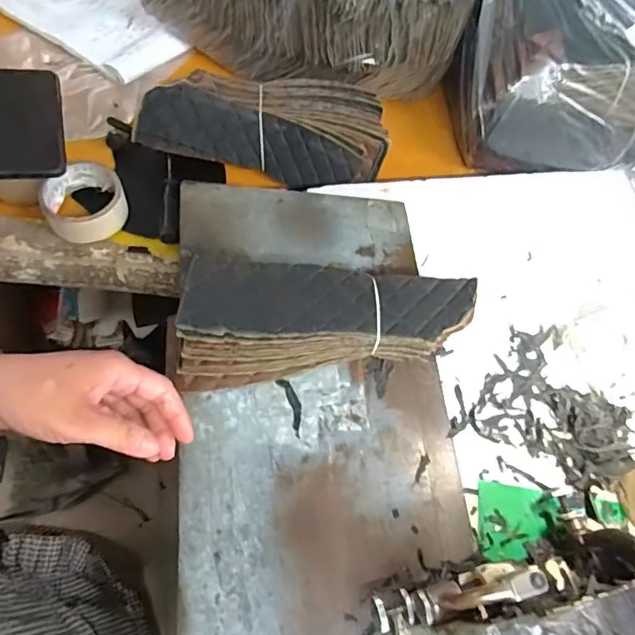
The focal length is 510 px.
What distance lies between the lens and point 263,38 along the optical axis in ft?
2.15

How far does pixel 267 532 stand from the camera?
42.7cm

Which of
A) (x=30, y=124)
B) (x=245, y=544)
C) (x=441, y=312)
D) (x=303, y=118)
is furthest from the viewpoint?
(x=303, y=118)

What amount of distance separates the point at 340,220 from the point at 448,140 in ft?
0.84

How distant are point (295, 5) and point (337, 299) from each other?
0.39 m

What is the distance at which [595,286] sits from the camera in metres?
0.59

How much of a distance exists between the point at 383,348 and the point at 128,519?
2.768 ft

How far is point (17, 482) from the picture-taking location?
1.07 meters

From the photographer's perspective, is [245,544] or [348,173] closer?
[245,544]

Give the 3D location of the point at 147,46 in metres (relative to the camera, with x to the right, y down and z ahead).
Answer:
(-0.232, -0.371, 0.701)

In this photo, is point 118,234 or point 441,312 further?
point 118,234

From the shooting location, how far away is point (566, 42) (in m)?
0.60

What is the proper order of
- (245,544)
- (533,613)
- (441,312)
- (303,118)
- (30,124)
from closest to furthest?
(533,613), (245,544), (441,312), (30,124), (303,118)

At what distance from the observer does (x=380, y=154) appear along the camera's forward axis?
2.050 feet

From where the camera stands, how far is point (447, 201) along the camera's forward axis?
0.62 meters

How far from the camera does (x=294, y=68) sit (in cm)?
68.7

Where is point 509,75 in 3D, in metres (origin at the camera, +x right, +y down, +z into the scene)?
(0.227, -0.286, 0.606)

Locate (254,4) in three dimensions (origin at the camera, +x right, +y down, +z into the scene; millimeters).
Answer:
(-76, -379, 621)

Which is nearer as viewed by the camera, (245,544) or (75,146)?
(245,544)

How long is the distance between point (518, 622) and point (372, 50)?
0.62 meters

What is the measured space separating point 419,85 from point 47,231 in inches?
20.56

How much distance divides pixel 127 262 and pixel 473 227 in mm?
401

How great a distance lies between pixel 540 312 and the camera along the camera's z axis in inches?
22.17
